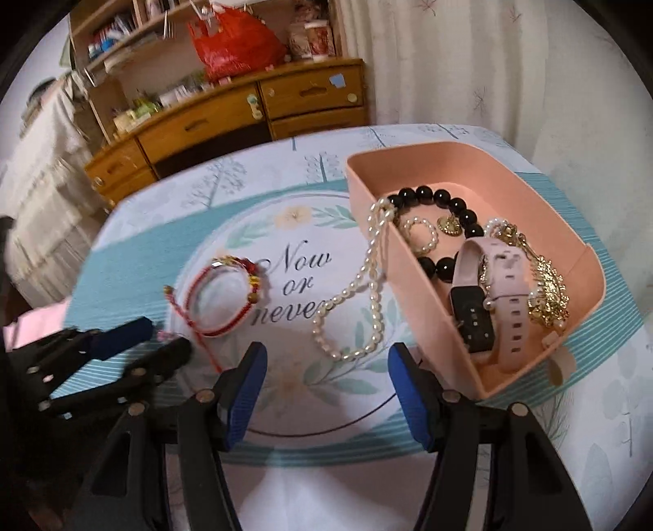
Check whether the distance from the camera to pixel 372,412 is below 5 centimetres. nope
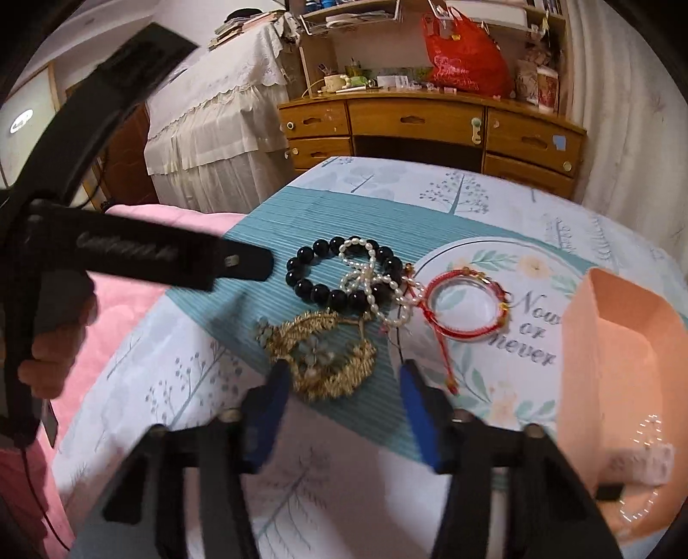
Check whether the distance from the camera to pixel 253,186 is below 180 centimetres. yep
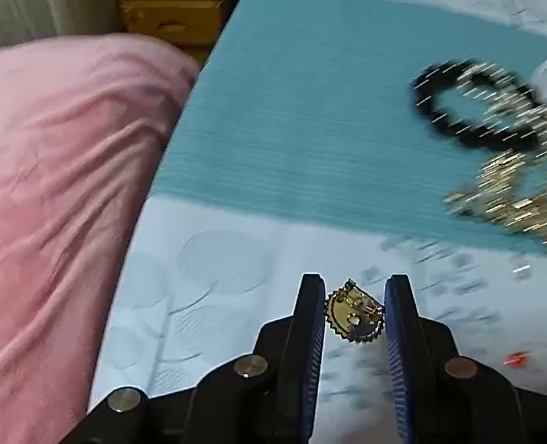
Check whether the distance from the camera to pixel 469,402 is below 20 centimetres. yep
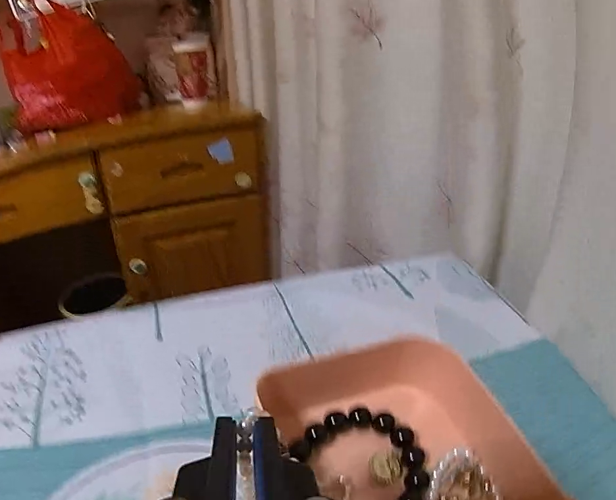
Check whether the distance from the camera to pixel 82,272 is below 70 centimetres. nope
